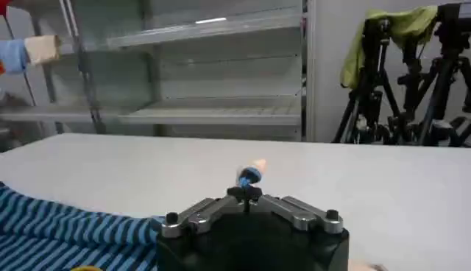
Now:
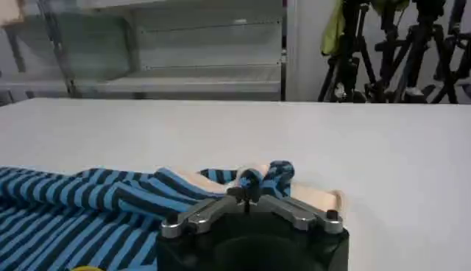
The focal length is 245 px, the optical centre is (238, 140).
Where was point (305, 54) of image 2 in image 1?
[324, 85]
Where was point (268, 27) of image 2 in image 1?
[288, 59]
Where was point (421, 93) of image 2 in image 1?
[449, 125]
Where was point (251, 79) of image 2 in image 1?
[270, 112]
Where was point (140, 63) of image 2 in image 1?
[162, 94]
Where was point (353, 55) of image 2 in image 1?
[375, 89]
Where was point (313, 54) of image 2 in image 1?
[332, 86]
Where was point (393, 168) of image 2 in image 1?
[440, 231]
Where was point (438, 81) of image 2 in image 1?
[467, 113]
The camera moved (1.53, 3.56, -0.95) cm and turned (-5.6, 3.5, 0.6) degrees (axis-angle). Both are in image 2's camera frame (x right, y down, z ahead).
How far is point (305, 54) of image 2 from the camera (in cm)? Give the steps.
Same point in image 1: (324, 85)
Lens distortion: small
Without the rotation = (324, 85) rotated by (5.6, -3.5, -0.6) degrees = (309, 60)
Shift in y = 60 - 54 = 6 px, too small to triangulate
Depth by eye ~ 131.9 cm
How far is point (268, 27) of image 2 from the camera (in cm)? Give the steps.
Same point in image 1: (288, 59)
Lens distortion: small
Without the rotation = (288, 59) rotated by (5.6, -3.5, -0.6) degrees = (273, 32)
Shift in x = 273 - 268 = 5 px, too small to triangulate
Depth by eye ~ 121.3 cm
